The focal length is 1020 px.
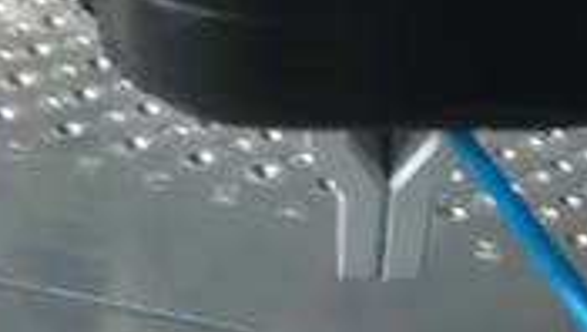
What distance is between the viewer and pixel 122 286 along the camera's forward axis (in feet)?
0.84

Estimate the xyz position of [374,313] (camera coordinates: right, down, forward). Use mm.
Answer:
(21, 39, 269)

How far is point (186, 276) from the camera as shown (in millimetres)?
265

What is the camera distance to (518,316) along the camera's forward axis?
0.28 meters

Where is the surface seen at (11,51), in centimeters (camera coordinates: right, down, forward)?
(-9.1, -3.7, 33.3)

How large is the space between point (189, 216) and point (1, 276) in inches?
2.22

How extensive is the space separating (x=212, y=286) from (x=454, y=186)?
0.10 m

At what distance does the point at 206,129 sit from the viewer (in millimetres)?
322

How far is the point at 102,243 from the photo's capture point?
0.881ft

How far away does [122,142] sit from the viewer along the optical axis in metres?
0.31

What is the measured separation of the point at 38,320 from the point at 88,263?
0.079 feet

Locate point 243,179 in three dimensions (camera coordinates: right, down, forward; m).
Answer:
(-0.015, 0.004, 0.304)

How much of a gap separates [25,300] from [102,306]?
0.02m

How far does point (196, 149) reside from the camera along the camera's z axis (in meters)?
0.31

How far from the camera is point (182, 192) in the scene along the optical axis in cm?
29.3

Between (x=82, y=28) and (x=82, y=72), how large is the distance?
0.092ft

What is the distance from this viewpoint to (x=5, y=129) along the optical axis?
300 millimetres
